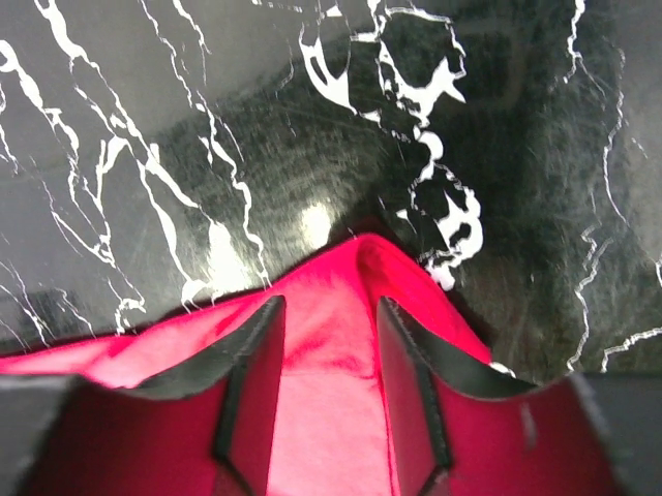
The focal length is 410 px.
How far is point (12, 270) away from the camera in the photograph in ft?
0.779

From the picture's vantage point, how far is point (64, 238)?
215 mm

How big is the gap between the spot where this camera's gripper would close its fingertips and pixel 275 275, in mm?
46

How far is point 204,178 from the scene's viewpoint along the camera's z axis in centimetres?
17.6

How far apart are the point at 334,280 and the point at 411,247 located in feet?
0.111

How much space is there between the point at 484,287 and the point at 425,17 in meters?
0.100

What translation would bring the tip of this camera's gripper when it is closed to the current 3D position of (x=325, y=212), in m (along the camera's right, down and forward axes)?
(-0.002, -0.036, 0.018)

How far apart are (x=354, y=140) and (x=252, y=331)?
8.2cm

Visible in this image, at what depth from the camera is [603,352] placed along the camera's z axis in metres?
0.158

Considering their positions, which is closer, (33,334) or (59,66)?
(59,66)

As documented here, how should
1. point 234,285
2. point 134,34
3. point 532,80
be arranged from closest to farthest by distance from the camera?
point 532,80
point 134,34
point 234,285

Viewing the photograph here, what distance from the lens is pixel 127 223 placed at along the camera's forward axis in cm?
19.9

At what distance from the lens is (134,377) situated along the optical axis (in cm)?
22.5

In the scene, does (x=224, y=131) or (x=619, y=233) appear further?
(x=224, y=131)

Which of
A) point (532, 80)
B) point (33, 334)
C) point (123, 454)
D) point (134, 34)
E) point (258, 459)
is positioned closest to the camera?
point (123, 454)

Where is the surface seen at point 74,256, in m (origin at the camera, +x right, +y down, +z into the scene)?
(-0.142, 0.002, 0.218)

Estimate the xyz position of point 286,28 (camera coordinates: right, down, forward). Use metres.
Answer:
(-0.017, -0.079, 0.142)

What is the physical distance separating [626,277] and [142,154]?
0.201m

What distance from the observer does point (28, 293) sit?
0.796 feet

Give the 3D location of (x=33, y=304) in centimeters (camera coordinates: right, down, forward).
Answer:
(-18.5, 3.2, 24.5)

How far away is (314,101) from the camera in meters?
0.150

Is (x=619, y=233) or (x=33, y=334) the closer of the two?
(x=619, y=233)

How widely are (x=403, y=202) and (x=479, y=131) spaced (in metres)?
0.036

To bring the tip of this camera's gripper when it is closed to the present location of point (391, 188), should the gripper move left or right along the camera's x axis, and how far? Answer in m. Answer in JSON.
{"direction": "right", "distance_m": 0.023}

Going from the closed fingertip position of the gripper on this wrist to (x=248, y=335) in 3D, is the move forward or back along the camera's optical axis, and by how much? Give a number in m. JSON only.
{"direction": "back", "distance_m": 0.044}

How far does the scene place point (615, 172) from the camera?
0.433 feet

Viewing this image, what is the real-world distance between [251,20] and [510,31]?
0.288ft
